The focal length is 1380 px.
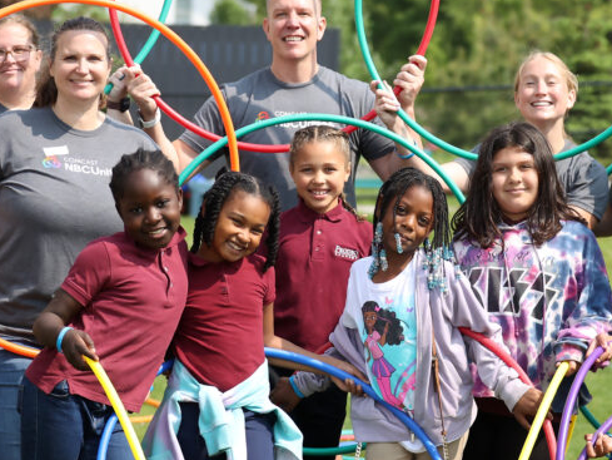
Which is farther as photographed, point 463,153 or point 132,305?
point 463,153

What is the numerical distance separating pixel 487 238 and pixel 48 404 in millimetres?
1682

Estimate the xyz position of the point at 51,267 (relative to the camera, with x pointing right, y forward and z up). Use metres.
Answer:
(-0.92, 5.03, -0.14)

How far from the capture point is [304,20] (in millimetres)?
5719

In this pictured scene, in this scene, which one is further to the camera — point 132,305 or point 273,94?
point 273,94

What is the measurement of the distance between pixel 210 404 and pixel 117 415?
1.09 ft

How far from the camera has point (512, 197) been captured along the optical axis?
5058 mm

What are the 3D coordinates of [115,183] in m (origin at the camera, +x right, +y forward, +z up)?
(-0.66, 4.82, 0.16)

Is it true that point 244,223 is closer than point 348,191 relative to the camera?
Yes

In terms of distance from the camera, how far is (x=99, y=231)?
5041mm

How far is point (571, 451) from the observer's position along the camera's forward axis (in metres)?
8.93

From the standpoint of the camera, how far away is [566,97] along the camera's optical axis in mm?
5640

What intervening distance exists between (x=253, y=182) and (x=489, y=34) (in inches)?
1152

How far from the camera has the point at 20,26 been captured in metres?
5.85

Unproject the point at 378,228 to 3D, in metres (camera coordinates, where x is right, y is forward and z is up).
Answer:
(0.27, 5.11, 0.00)

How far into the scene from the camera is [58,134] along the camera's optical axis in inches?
202

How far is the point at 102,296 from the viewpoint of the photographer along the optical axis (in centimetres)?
478

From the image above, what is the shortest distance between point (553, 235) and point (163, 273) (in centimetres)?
144

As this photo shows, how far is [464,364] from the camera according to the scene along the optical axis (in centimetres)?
504

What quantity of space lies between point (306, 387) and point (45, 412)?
1.05m

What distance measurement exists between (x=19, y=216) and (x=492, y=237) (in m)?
1.72
